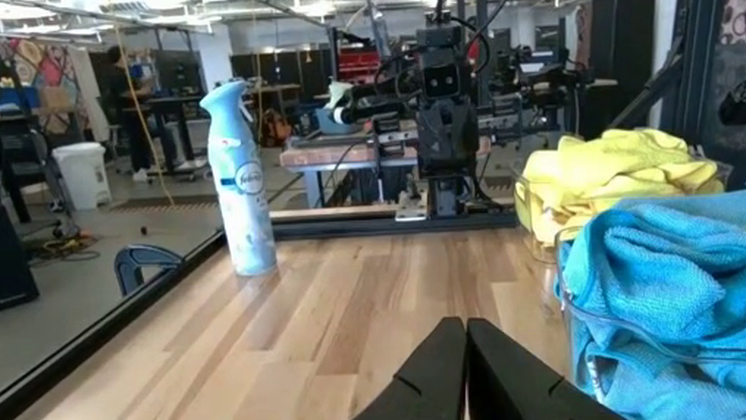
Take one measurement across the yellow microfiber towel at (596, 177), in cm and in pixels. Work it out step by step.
Physical span ≈ 20.7 cm
Edge pixels: (519, 202), (687, 150)
Span in the image = √((687 − 519)² + (202 − 150)²) = 176 px
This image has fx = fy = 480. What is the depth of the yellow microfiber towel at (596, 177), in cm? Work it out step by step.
Distance = focal length × physical span ÷ span in the image = 480 × 20.7 ÷ 176 = 56.5 cm
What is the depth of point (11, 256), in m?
2.596
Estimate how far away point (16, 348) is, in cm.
219.3
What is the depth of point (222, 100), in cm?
56.4
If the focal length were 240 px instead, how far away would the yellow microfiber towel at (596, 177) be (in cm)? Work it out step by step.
Distance = focal length × physical span ÷ span in the image = 240 × 20.7 ÷ 176 = 28.2 cm
